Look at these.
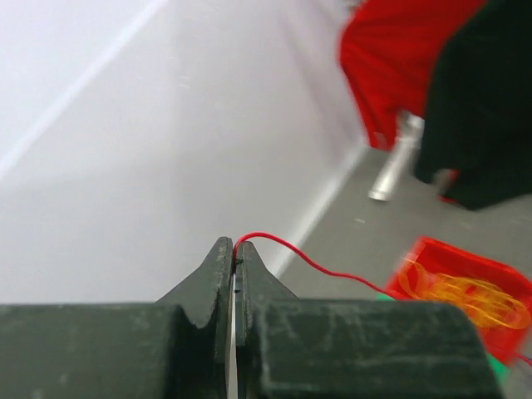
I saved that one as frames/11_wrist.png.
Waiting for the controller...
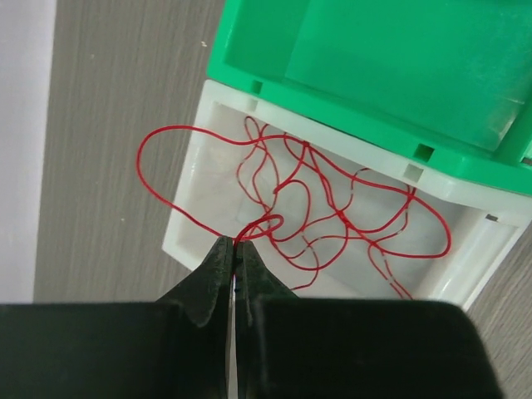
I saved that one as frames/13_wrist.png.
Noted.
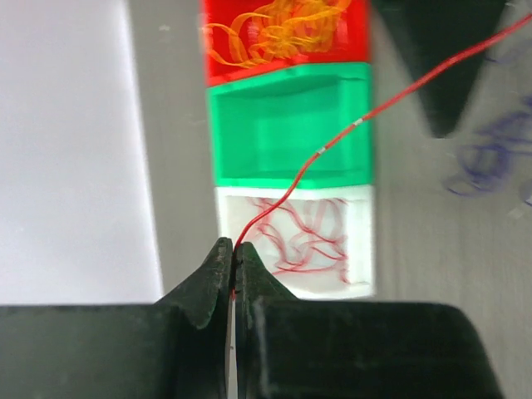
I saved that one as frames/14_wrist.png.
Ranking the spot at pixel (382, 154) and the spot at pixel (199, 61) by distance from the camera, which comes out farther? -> the spot at pixel (199, 61)
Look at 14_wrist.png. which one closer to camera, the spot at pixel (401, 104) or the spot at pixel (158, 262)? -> the spot at pixel (401, 104)
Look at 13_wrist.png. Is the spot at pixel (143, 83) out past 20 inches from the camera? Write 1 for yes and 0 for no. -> 0
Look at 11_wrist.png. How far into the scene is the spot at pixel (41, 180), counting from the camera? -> about 21.3 inches
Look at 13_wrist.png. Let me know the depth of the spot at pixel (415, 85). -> about 8.9 inches
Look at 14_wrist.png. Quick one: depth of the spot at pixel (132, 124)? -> about 26.8 inches
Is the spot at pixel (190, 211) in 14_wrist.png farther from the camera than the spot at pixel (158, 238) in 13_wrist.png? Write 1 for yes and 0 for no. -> 1
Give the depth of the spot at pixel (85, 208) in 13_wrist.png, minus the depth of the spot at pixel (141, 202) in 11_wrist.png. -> -9.3 inches
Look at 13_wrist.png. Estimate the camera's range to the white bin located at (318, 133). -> about 7.1 inches
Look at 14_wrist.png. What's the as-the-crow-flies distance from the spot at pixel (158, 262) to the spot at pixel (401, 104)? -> about 21.3 inches
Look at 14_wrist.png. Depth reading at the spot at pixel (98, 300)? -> about 25.2 inches
